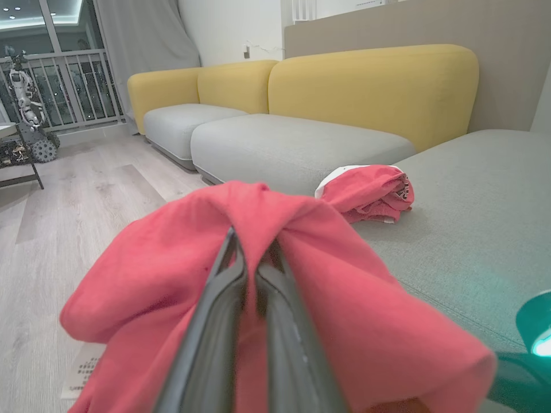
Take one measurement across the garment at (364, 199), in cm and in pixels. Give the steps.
Actual size ≈ 10.4 cm
Edge pixels: (364, 165), (364, 219)
Size in the image = 219 - 165 = 54 px
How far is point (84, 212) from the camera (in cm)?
155.0
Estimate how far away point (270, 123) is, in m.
1.461
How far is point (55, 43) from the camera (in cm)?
309.2
